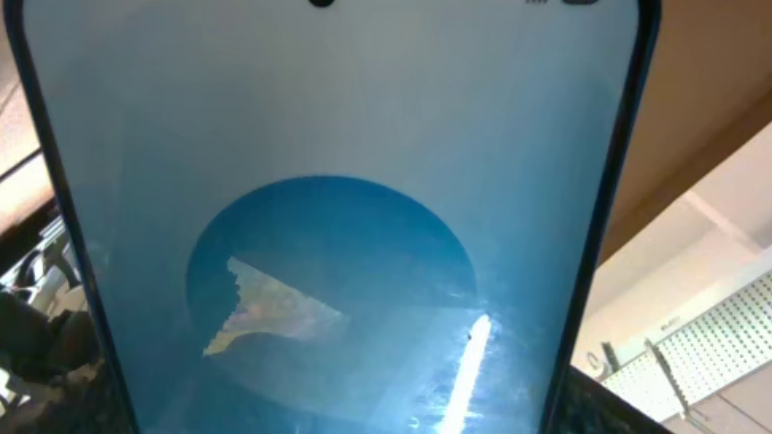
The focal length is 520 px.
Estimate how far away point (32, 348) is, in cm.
48.0
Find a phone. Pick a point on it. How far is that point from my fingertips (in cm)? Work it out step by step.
Where the fingertips would meet: pixel (345, 387), depth ≈ 9.5 cm
Phone: pixel (334, 110), depth ≈ 6.7 cm
Forward = object depth − fingertip depth = 6.7 − 9.5 = -2.8 cm
Right of the fingertips ≈ -0.1 cm
Down from the fingertips ≈ -4.6 cm
Total distance = √(forward² + right² + down²) = √((-2.8)² + (-0.1)² + (-4.6)²) = 5.4 cm
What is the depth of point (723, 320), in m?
2.200
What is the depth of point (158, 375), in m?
0.087
